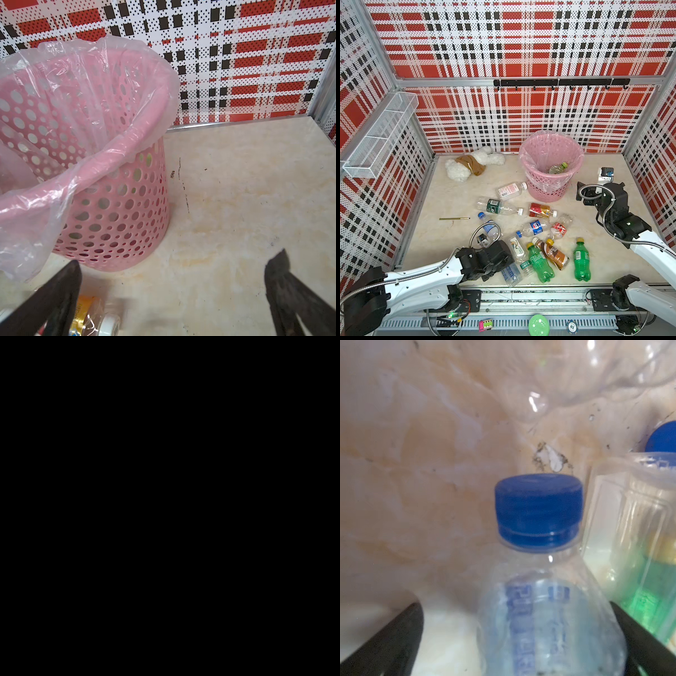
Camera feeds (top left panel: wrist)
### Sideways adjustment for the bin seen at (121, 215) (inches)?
left by 2.1 inches

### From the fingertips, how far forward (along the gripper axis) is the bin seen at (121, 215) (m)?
0.098 metres

